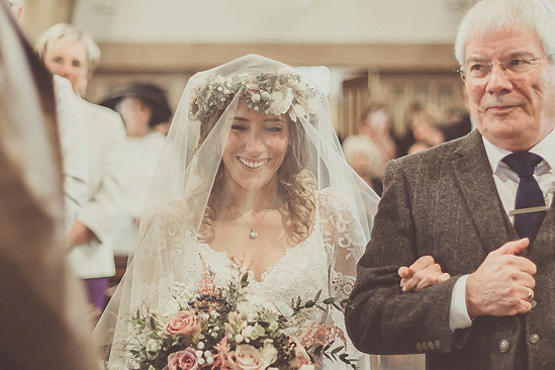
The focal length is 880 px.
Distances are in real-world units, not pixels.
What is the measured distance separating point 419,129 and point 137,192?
3.67 metres

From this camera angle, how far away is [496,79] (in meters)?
2.38

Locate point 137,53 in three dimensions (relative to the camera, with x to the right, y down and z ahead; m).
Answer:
(-1.81, -1.71, 11.40)

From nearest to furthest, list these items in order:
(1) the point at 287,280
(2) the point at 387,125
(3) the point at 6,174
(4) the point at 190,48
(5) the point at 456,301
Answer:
(3) the point at 6,174 → (5) the point at 456,301 → (1) the point at 287,280 → (2) the point at 387,125 → (4) the point at 190,48

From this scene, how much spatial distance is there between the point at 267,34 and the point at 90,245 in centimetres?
785

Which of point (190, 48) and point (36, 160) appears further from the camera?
point (190, 48)

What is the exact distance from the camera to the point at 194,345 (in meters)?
2.69

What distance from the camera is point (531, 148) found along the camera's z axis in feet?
8.11

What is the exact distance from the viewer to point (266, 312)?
2.72 metres

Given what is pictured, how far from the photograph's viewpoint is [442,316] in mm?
2258

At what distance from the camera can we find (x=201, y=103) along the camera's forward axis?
3.36 metres

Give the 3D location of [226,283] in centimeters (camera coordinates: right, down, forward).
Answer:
(-16, 32, 287)

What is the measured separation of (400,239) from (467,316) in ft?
1.06

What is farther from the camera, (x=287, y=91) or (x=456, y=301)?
(x=287, y=91)

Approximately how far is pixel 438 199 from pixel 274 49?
9.31 m

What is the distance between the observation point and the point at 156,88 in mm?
8420

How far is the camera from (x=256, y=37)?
11.5 metres

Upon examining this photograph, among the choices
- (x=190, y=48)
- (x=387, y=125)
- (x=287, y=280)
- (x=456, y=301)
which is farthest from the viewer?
(x=190, y=48)

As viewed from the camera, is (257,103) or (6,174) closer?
(6,174)

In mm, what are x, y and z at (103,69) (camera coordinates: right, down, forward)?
(-2265, -1507, 11417)

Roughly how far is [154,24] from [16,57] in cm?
1049

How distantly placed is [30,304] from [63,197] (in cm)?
24

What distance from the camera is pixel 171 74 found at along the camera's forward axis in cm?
1155
